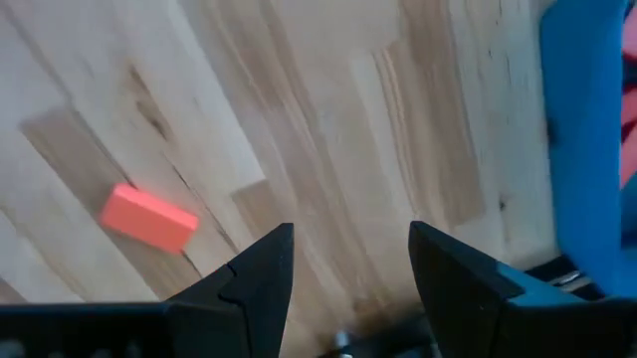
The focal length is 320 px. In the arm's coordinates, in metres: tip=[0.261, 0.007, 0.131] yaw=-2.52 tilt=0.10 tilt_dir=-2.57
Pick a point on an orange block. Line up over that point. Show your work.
Orange block: pixel (150, 218)
Spot straight below the gripper: (320, 135)
Error right in the picture ≈ -0.125 m
Error up in the picture ≈ -0.053 m
Picture right, in the arm's axes = (cos(yaw), sin(yaw)) = (cos(-2.52), sin(-2.52)) = (-0.813, -0.582)
Picture up, in the arm's axes = (-sin(yaw), cos(yaw)) = (0.582, -0.813)
Move = error right × picture right + error up × picture up = -0.125 × (-0.813, -0.582) + (-0.053) × (0.582, -0.813) = (0.071, 0.116) m
Target = tip + move = (0.261, 0.007) + (0.071, 0.116) = (0.332, 0.123) m
Distance to move = √(0.071² + 0.116²) = 0.136 m
Lined up to begin with (within 0.02 m)? 0.136 ≥ 0.02, so no
